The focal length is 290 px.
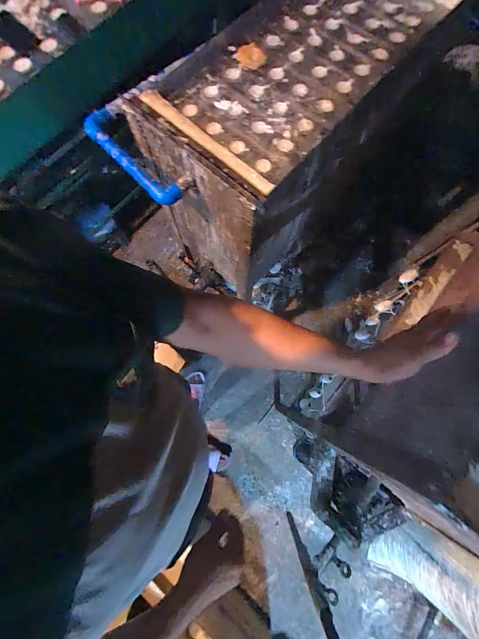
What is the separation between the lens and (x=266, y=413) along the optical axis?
1.438 metres

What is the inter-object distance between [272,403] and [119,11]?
1574 mm

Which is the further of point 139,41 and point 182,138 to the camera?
point 139,41

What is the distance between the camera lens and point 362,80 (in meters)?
0.571

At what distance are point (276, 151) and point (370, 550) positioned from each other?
5.156 feet

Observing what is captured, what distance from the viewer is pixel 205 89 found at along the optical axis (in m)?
0.569

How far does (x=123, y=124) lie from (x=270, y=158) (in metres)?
0.290

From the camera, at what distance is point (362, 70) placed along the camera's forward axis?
0.582 m

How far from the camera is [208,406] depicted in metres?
1.464

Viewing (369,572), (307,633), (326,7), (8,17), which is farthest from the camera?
(369,572)

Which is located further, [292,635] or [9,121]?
[292,635]

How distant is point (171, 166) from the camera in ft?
1.835

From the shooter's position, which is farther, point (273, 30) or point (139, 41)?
point (139, 41)

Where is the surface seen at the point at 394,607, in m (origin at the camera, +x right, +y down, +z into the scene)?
(0.667, 1.236, 1.268)

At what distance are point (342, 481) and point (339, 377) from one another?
18.79 inches

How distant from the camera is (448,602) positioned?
3.113ft

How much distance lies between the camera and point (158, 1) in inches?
32.46

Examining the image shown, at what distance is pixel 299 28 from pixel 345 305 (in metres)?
1.157

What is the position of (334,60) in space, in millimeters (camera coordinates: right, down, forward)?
(201, -547, 598)

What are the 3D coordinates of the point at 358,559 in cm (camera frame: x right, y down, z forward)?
(54.1, 108.9, 133.8)

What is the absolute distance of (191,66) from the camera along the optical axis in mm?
590

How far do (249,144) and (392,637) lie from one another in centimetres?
189.5

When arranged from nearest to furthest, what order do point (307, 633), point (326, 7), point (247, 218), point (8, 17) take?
point (247, 218)
point (326, 7)
point (8, 17)
point (307, 633)
